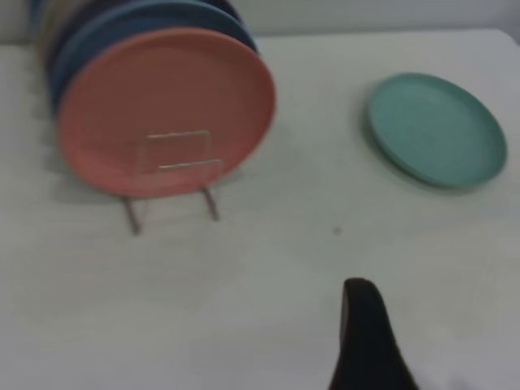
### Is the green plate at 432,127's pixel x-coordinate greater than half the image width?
yes

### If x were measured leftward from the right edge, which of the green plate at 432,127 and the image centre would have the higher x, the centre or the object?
the centre

